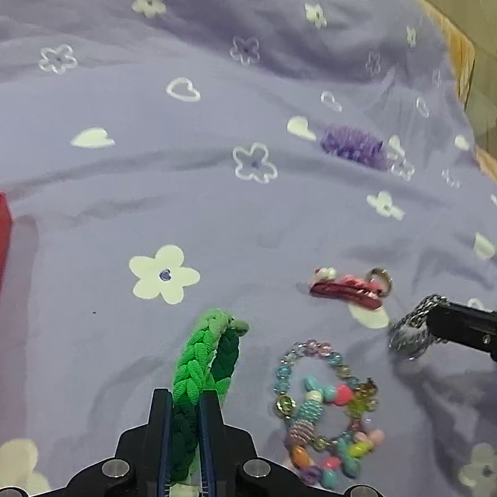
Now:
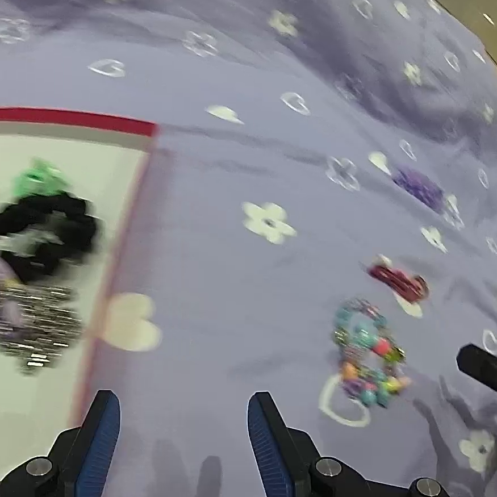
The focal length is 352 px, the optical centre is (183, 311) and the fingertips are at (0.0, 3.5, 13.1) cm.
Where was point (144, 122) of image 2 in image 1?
out of view
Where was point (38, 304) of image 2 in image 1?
out of view
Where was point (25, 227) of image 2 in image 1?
out of view
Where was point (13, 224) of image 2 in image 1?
out of view
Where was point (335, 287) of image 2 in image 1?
[268, 335]
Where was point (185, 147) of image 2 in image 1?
[47, 205]
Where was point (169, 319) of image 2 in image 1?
[57, 465]
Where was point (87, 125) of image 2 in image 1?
out of view
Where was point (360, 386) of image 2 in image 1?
[317, 471]
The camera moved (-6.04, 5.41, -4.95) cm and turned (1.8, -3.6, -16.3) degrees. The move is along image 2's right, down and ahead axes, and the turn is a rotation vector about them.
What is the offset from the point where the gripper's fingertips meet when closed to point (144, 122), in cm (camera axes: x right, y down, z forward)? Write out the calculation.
Match in image 1: out of view, so can't triangulate
Estimated depth: about 26.6 cm
Right of the camera: about -3.3 cm
Down from the camera: about -16.1 cm
From the fingertips = (right, down, depth) - fingertips = (-3.3, -16.1, 26.6) - (0.0, 3.5, 13.1) = (-3.3, -19.6, 13.5) cm
Between the fingers? no
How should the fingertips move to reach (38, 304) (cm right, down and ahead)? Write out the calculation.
Match in image 1: out of view, so can't triangulate
Estimated depth: about 17.6 cm
Right of the camera: about -7.7 cm
Down from the camera: about -0.4 cm
From the fingertips = (right, down, depth) - fingertips = (-7.7, -0.4, 17.6) - (0.0, 3.5, 13.1) = (-7.7, -3.9, 4.5) cm
Between the fingers? no
